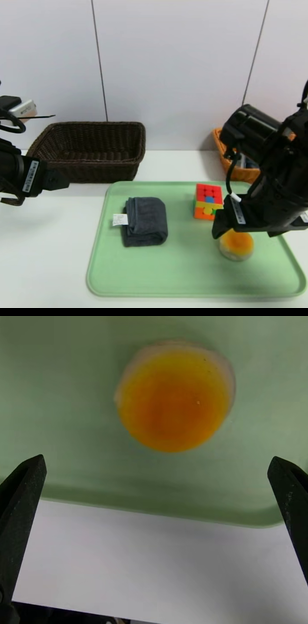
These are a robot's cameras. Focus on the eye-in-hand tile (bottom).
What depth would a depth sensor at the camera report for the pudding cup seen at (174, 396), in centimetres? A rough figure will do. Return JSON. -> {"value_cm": 14}
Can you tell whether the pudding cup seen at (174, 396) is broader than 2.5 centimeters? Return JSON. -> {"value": true}
